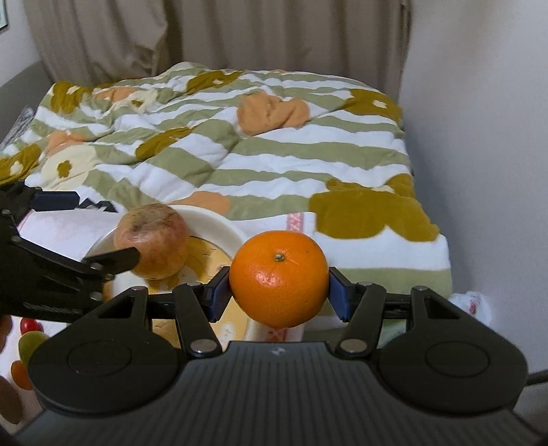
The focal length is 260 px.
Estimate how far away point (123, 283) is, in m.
0.223
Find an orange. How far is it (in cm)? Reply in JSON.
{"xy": [278, 274], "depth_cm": 11.3}
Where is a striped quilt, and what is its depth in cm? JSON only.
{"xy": [305, 152], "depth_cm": 64.8}
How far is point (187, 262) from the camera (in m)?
0.238
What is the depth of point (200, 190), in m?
0.553
